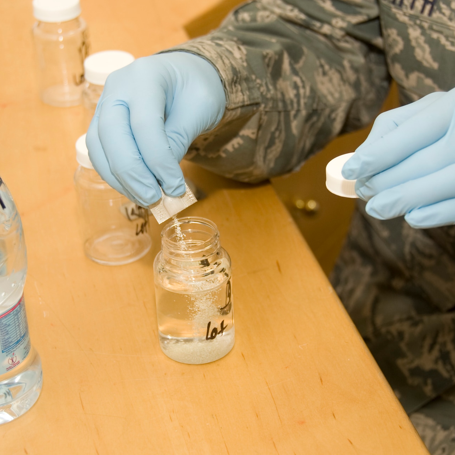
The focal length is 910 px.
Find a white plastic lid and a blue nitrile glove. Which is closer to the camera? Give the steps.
White plastic lid: at (105, 65), depth ≈ 73.3 cm
Blue nitrile glove: at (153, 123), depth ≈ 60.5 cm
Comparison: 60.5 < 73.3
Closer: blue nitrile glove
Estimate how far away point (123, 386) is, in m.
0.573
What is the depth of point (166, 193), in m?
0.609
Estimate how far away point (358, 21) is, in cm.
80.2
